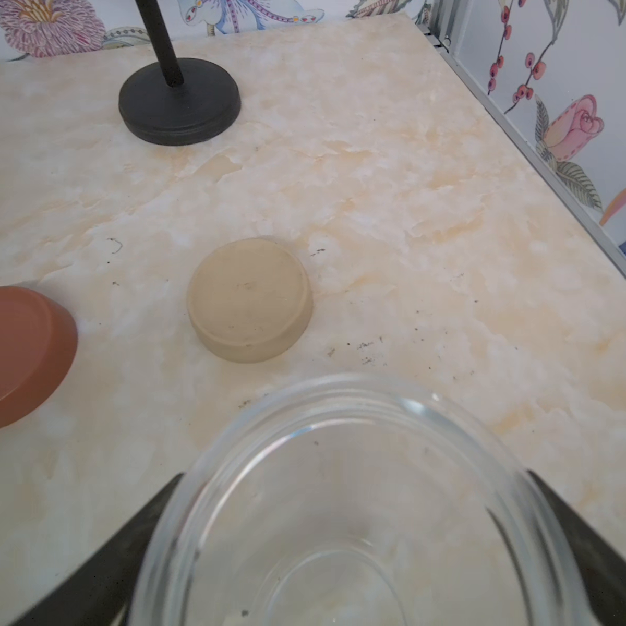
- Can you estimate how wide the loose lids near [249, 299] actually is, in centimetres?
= 8
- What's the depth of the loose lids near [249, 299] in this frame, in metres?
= 0.24
